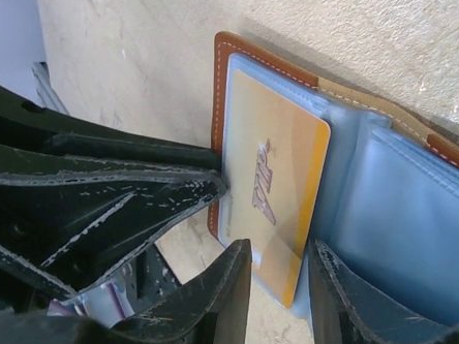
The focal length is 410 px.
distance from fingertips to the tan-gold credit card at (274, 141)?
3.9 centimetres
